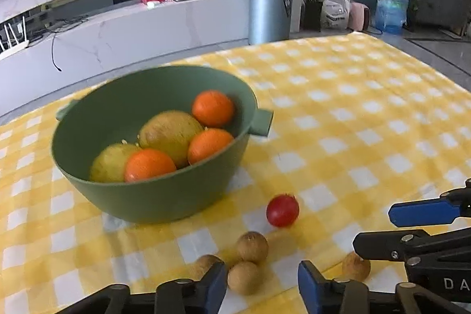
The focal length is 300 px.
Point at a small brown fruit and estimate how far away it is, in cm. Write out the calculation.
Position in the image: (253, 248)
Opposite edges: (236, 243), (268, 250)
Size in pixels = √((268 − 236)² + (250 − 243)²) = 33 px
Real size ≈ 2.6 cm
Depth = focal length × real size / size in pixels = 300 × 2.6 / 33 = 23.6 cm
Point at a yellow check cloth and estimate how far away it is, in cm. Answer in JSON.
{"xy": [372, 130], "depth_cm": 37.7}
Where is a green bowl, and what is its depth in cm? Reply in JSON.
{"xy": [114, 112], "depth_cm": 30.7}
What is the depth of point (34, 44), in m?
1.06
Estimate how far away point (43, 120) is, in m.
0.38
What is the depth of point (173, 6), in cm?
134.3
